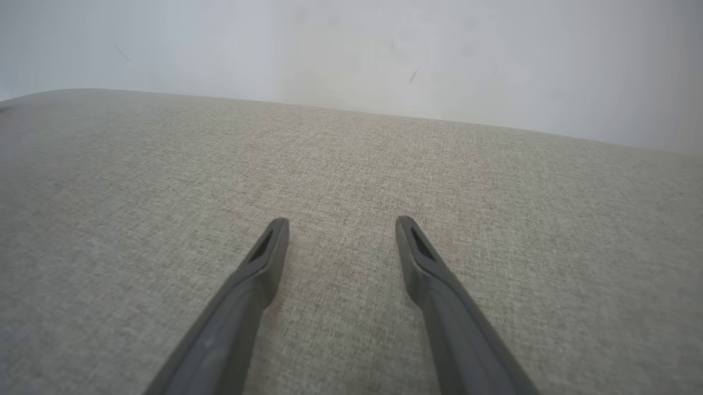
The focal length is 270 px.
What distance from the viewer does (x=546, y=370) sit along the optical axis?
75 mm

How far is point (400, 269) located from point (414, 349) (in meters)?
0.029

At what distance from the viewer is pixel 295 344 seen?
8.1 cm

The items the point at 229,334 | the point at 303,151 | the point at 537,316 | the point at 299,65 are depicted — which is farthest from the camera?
the point at 299,65

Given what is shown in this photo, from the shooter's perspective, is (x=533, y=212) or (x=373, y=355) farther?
(x=533, y=212)

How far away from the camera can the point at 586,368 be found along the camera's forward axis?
0.075 meters

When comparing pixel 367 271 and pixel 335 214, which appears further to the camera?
pixel 335 214

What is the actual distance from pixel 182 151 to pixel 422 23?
327 millimetres

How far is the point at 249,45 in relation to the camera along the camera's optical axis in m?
0.417

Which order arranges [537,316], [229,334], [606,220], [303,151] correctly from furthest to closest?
1. [303,151]
2. [606,220]
3. [537,316]
4. [229,334]

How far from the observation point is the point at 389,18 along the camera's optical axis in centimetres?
34.1

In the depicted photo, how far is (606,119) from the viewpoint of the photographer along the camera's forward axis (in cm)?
32.3

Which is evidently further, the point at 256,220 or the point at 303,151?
the point at 303,151

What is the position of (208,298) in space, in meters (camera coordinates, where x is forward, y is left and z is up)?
(0.093, 0.050, -0.028)

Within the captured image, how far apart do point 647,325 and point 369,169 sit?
13.0cm

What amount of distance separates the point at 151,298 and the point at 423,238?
0.098 m

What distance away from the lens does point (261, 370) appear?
2.99 inches

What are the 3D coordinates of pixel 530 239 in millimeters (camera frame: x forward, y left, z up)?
(112, -75, -9)

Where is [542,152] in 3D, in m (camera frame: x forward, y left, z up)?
(0.178, -0.128, 0.045)

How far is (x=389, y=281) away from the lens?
0.318ft

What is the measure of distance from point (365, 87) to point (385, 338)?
0.395 m

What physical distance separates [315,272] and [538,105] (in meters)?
0.388

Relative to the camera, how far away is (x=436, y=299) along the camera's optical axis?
0.074m
